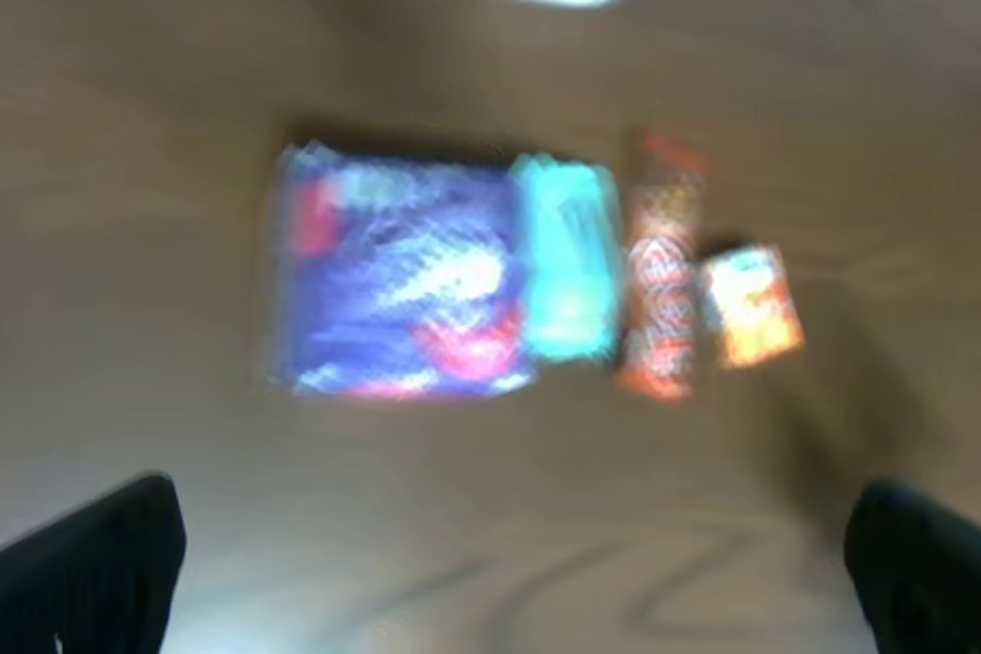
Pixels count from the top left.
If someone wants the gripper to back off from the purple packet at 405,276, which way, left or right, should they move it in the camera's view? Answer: right
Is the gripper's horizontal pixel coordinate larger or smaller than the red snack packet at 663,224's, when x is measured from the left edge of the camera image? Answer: smaller
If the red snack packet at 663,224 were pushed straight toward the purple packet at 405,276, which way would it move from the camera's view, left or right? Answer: left
